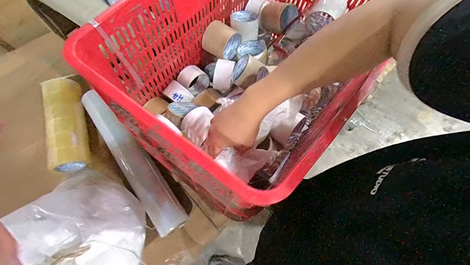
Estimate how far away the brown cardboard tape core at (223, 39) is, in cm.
66.5
